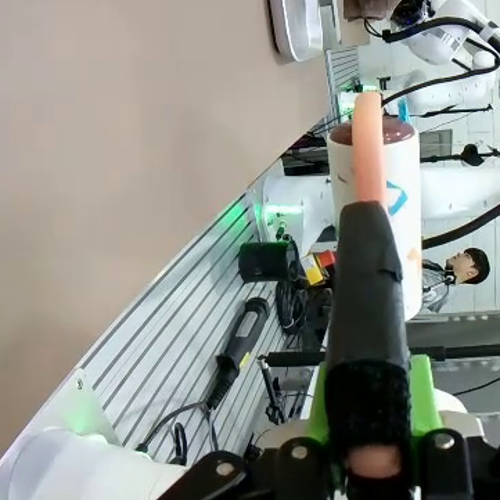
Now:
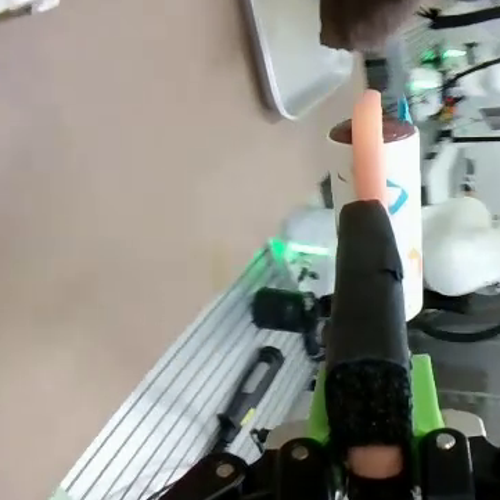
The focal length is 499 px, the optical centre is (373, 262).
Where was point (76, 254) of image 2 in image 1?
[171, 83]
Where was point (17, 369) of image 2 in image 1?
[122, 153]
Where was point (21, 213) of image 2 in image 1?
[143, 25]
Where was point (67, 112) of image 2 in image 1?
out of view
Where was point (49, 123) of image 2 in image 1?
out of view
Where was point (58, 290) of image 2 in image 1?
[158, 104]
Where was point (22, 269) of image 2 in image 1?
[138, 69]
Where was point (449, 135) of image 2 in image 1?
hidden
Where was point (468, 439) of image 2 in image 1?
on the gripper
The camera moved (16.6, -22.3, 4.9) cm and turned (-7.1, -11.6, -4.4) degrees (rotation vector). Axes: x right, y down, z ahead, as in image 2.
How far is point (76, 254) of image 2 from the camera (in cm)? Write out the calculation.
In image 1: (171, 83)
Lens distortion: too large to triangulate
Estimated depth ~ 37.6 cm
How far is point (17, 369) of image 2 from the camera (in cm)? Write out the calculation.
In image 1: (122, 153)
Lens distortion: too large to triangulate
Estimated depth ~ 31.6 cm
